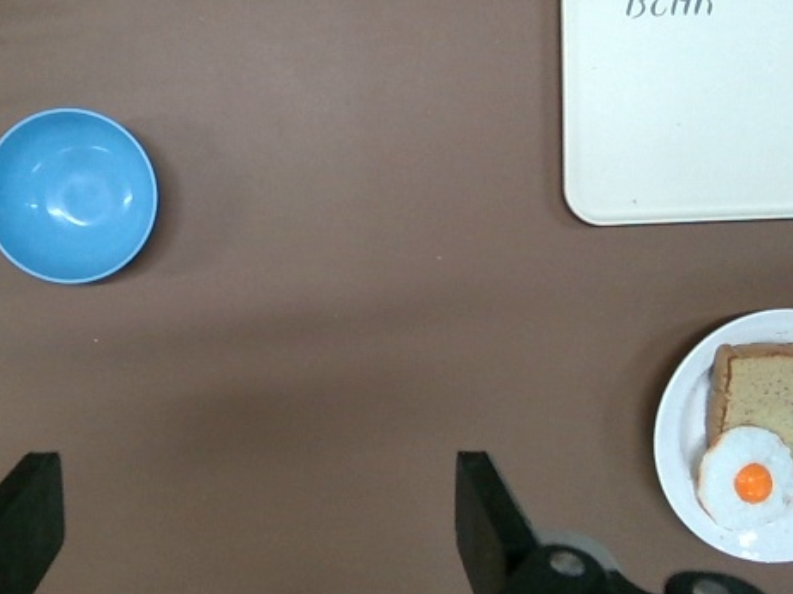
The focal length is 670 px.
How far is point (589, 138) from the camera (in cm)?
57.2
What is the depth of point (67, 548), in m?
0.571
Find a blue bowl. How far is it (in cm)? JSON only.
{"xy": [66, 181], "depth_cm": 54.5}
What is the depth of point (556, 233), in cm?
57.6
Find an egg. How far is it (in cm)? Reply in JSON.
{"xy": [747, 489], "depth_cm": 55.7}
